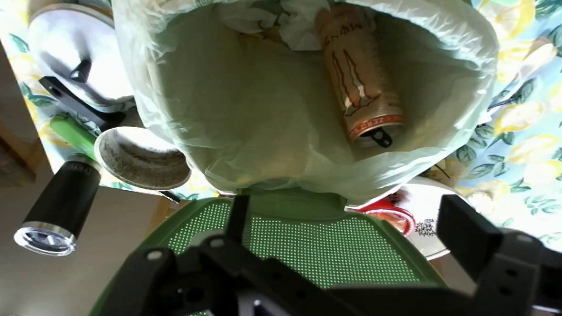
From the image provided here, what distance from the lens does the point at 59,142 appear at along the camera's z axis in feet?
2.191

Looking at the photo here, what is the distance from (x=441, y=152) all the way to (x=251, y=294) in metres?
0.264

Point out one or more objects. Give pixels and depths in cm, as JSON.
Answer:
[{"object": "black tumbler", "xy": [59, 205], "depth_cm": 61.4}, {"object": "pot lid", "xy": [81, 47], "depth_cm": 48.5}, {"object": "orange can", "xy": [360, 71], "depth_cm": 36.0}]

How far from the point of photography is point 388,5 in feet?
0.775

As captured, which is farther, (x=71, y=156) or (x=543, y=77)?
(x=71, y=156)

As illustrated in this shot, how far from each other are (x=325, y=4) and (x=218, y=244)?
1.165ft

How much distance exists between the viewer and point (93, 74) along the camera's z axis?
0.514m

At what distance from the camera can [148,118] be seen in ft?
1.023

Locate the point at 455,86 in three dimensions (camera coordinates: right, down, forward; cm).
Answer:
(14.7, -6.1, 29.7)

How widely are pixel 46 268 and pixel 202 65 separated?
146.2cm

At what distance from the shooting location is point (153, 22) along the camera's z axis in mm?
253

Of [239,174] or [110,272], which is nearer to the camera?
[239,174]

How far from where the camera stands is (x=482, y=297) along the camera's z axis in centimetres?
8.1

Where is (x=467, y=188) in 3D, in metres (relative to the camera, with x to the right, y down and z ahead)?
(0.378, 0.062, 0.708)

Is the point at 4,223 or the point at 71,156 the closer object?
the point at 71,156

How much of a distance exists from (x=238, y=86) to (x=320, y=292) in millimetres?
336

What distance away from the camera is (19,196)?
1.606 meters

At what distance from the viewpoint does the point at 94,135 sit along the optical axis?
652 mm
